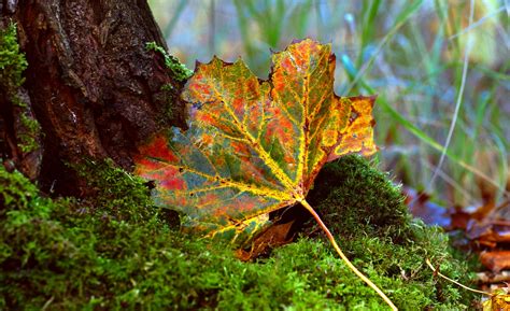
What distance is the decaying leaf fragment at 256,143 from the camera at? Use a full sentence.
Looking through the camera, the decaying leaf fragment at 256,143 is about 0.409 metres away.

What distance is the surface at 45,177 from the camera at? Use a full sentence.
Looking through the camera, the surface at 45,177 is about 0.390 metres away.

What distance is the surface at 75,175 from the camera at? Use a full sentence.
Looking through the camera, the surface at 75,175 is about 0.398 metres away.

What distance is the surface at 183,154 from the camera at? Use a full sentence.
Looking through the camera, the surface at 183,154 is about 0.398 metres away.

What distance is the surface at 19,4 from the camera at? Use a full sentence.
Looking through the camera, the surface at 19,4 is about 0.383 metres away.

Please estimate how far the decaying leaf fragment at 256,143 lies from the surface at 45,177. Use a full sentence.
The actual distance between the decaying leaf fragment at 256,143 and the surface at 45,177 is close to 0.109 metres.

Could you work out the distance between the surface at 183,154 and the surface at 19,4? Use a full sentence.
The vector from the surface at 183,154 to the surface at 19,4 has a length of 0.109 metres.

